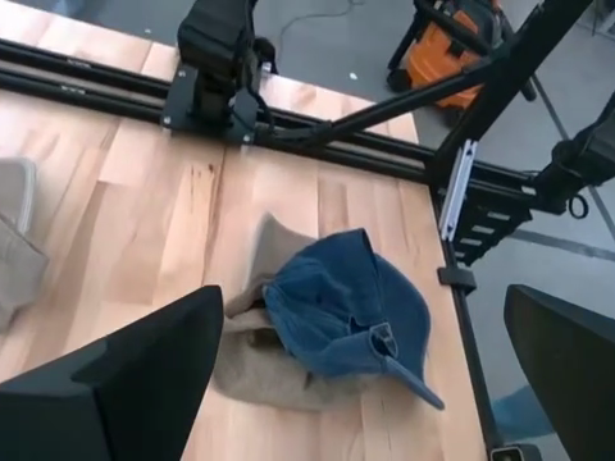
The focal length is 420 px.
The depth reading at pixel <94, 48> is 25.1 inches.
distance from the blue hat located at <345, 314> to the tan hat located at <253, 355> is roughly 4.3 inches
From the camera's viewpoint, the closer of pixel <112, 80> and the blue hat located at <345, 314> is the blue hat located at <345, 314>.
